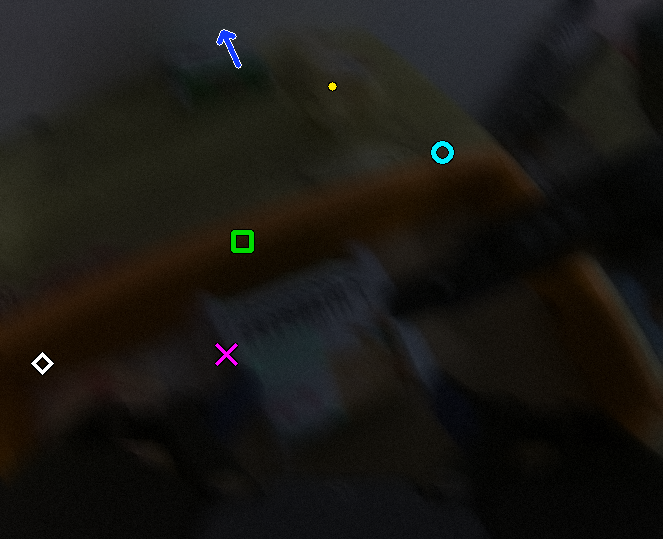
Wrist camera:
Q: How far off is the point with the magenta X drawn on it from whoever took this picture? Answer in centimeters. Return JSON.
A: {"value_cm": 17.6}
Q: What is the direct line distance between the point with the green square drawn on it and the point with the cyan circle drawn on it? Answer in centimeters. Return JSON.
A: {"value_cm": 22.3}
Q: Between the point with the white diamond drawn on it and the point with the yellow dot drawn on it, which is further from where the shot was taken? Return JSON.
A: {"value": "point with the yellow dot drawn on it"}
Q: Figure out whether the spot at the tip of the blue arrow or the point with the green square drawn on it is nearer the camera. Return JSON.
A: {"value": "point with the green square drawn on it"}
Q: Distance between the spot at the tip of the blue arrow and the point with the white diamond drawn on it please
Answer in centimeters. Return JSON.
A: {"value_cm": 33.5}
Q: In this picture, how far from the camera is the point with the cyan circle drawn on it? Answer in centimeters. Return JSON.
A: {"value_cm": 32.0}
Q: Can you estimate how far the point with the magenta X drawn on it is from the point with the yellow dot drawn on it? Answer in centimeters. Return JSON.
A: {"value_cm": 21.5}
